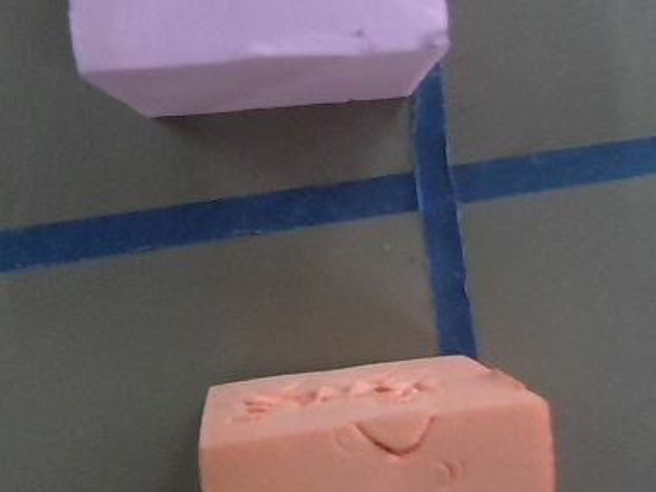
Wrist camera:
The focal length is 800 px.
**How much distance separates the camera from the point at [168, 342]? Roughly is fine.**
194 millimeters.

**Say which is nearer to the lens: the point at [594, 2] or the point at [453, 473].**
The point at [453, 473].

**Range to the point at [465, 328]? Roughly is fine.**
197 millimeters.

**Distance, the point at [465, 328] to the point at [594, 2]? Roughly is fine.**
88 millimeters.

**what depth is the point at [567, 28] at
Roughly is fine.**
195 millimeters.

